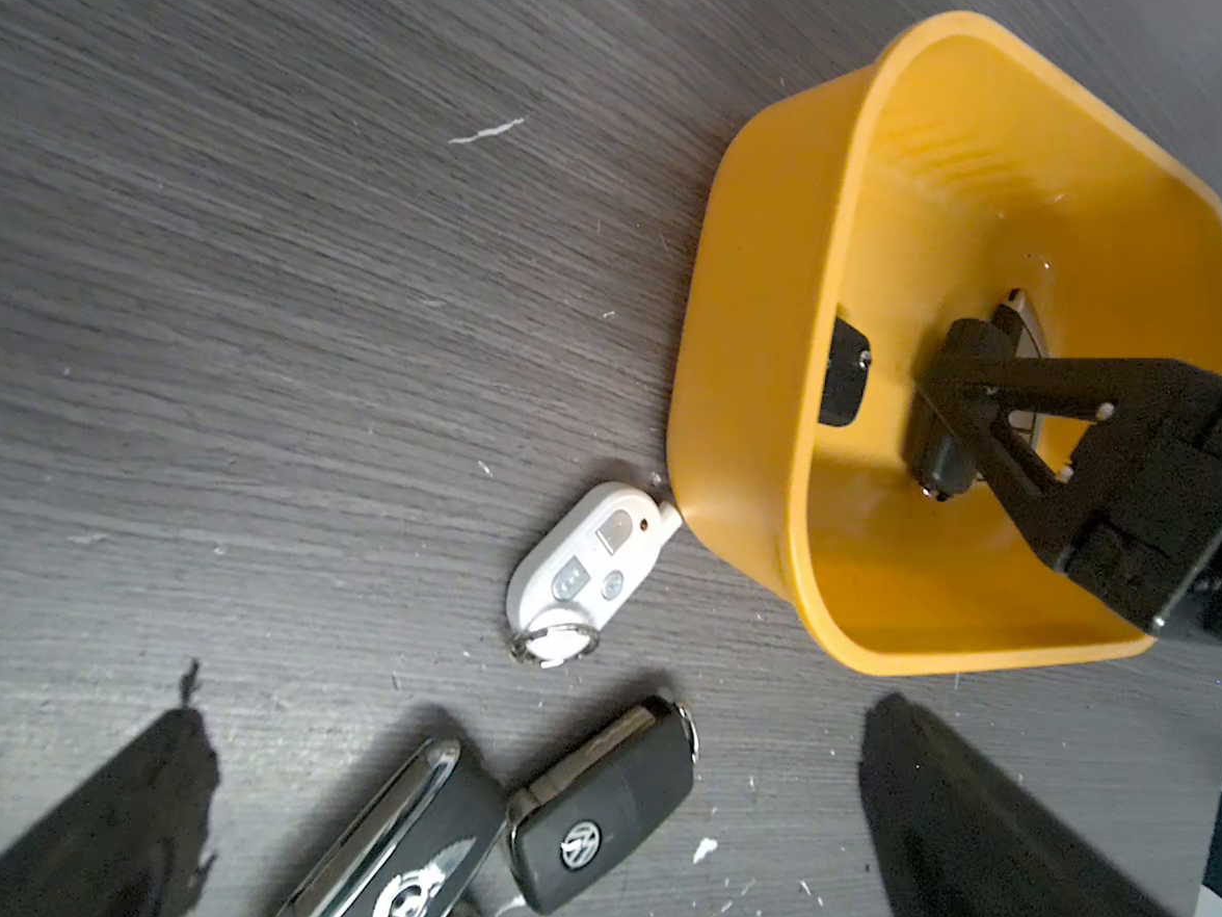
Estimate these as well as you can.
Q1. Verify: width of the black flip key at x=607, y=795 > 7cm?
A1. nope

Q2. Give an estimate of the overall length of the black flip key at x=607, y=795.
A2. 6.7cm

Q3. distance from camera to the silver car key at x=378, y=894?
A3. 17.0cm

